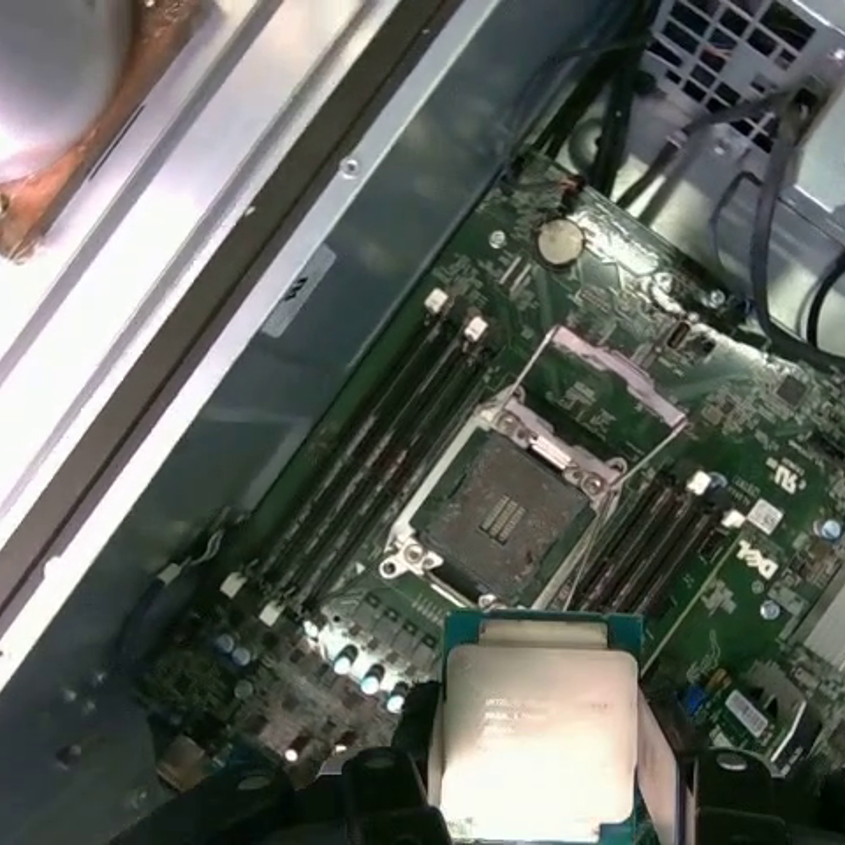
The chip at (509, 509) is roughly 51 mm across.
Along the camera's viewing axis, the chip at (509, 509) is 308 mm out.
